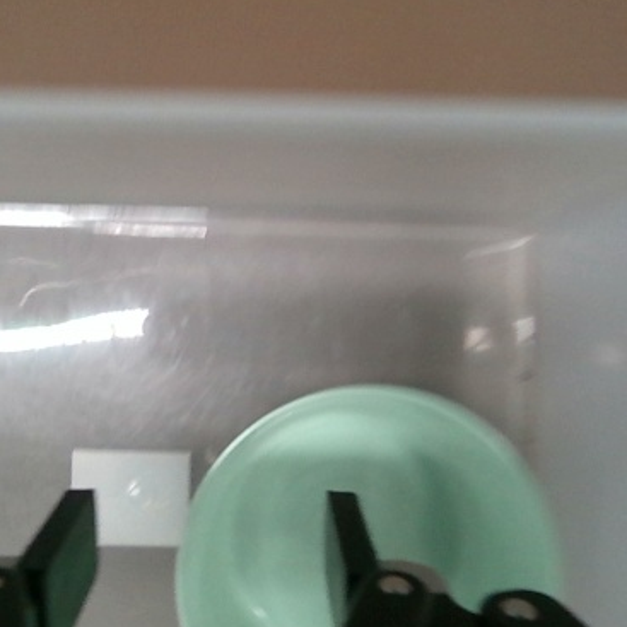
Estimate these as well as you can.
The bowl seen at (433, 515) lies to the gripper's right.
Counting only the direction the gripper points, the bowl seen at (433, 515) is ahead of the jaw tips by three inches.
